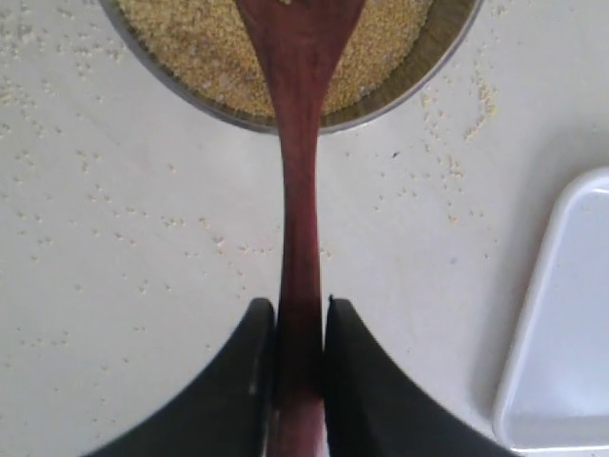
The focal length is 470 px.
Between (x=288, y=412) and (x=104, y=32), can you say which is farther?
(x=104, y=32)

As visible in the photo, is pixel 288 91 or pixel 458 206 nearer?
pixel 288 91

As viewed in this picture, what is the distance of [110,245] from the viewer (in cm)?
22.7

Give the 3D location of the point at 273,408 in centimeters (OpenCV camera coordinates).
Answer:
(-0.6, 4.2, 9.9)

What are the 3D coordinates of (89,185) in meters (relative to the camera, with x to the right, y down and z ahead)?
(-0.098, -0.011, 0.218)

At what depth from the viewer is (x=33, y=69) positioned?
201mm

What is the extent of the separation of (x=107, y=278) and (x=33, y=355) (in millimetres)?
53

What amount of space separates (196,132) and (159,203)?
0.039m

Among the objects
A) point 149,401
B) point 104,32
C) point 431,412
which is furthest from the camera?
point 149,401

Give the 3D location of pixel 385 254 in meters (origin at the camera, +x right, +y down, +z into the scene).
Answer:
(0.047, 0.026, 0.262)

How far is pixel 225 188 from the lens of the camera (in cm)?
23.2

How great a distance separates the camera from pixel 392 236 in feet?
0.854

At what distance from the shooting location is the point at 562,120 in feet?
0.866

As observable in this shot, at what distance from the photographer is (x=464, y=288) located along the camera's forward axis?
0.918 ft

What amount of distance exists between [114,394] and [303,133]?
0.204 metres

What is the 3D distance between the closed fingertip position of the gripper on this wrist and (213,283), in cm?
13.2

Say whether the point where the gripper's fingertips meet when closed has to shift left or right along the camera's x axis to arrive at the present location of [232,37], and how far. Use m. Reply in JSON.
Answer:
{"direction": "left", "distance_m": 0.025}

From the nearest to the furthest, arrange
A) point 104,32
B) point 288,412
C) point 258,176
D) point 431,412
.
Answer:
1. point 431,412
2. point 288,412
3. point 104,32
4. point 258,176

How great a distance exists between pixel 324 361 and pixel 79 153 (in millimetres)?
164

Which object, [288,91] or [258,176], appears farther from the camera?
[258,176]

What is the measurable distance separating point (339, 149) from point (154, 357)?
0.477ft

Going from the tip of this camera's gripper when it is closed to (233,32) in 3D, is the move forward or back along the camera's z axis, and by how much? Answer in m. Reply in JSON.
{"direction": "forward", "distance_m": 0.051}

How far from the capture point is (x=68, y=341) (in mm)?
236

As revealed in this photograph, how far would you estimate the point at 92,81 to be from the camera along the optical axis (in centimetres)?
20.7

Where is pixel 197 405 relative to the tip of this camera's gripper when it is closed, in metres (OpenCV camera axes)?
(-0.015, -0.002, -0.049)

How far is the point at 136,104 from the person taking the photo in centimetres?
21.3

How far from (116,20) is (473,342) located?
26.0 cm
